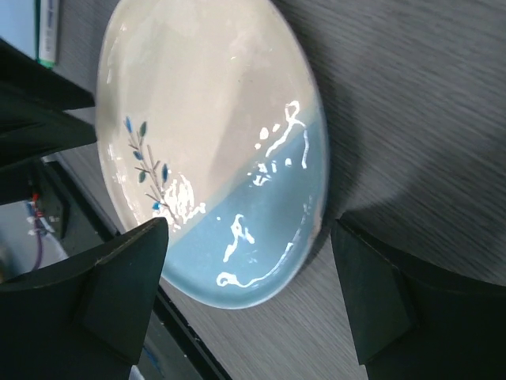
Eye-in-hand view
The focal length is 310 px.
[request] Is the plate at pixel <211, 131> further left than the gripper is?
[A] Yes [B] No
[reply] [A] Yes
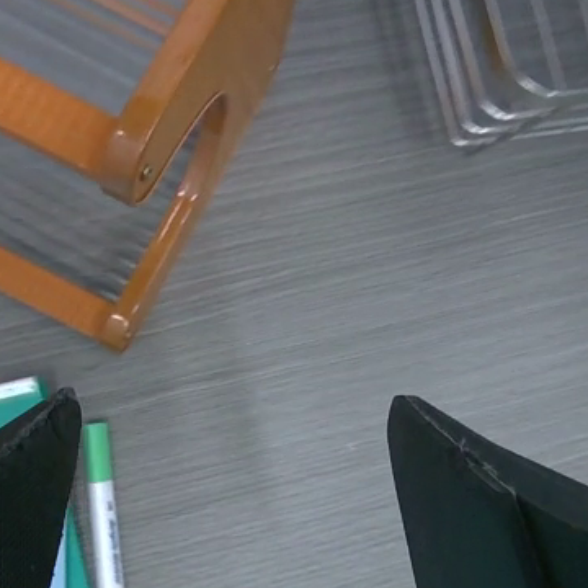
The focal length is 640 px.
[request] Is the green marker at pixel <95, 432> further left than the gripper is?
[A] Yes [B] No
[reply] [A] Yes
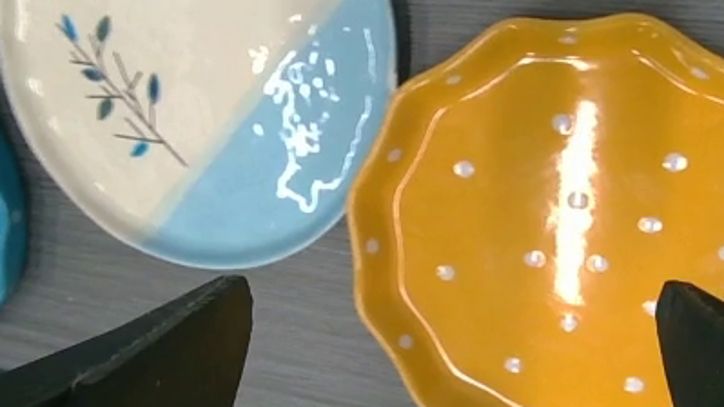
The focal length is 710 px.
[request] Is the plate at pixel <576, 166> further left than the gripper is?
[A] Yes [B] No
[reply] [B] No
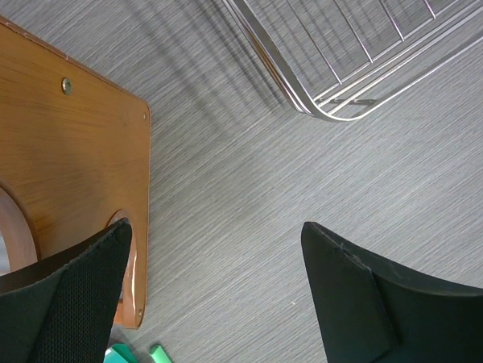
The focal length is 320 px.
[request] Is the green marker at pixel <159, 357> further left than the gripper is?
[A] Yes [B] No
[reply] [A] Yes
